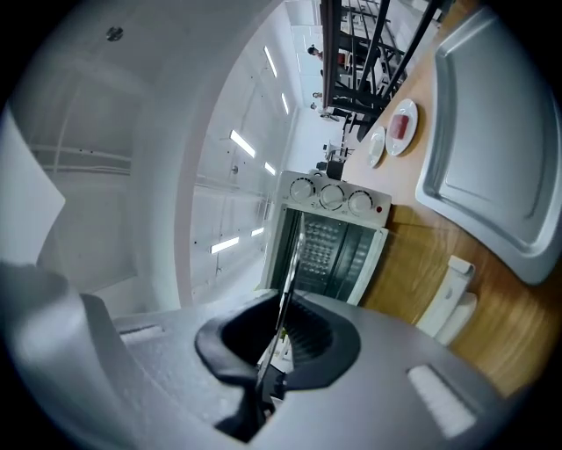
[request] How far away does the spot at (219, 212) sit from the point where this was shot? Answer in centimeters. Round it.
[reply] 353
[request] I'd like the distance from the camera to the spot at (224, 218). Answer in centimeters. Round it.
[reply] 375
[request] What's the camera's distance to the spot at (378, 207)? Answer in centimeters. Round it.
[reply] 25
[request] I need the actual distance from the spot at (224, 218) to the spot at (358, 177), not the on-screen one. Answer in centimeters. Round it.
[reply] 380
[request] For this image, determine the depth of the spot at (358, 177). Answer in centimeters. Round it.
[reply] 57
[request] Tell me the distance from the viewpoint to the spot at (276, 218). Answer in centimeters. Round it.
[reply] 30
